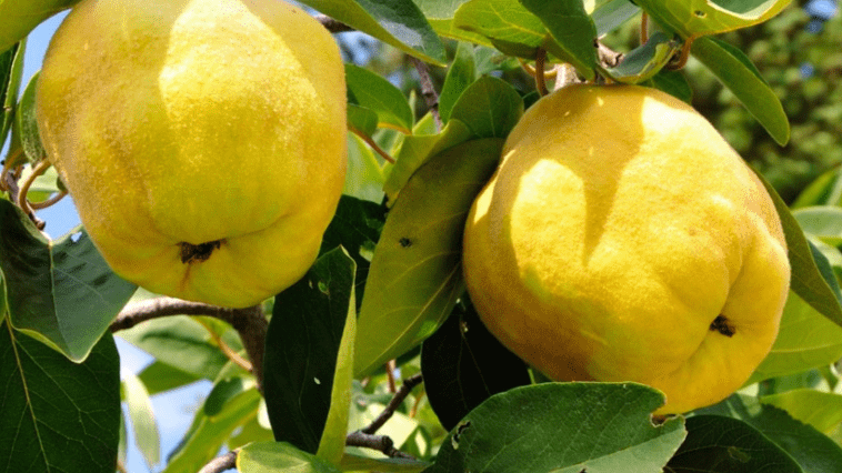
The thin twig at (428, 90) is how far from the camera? That's 57.3 centimetres.
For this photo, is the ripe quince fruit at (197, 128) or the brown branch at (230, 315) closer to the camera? It looks like the ripe quince fruit is nearer.
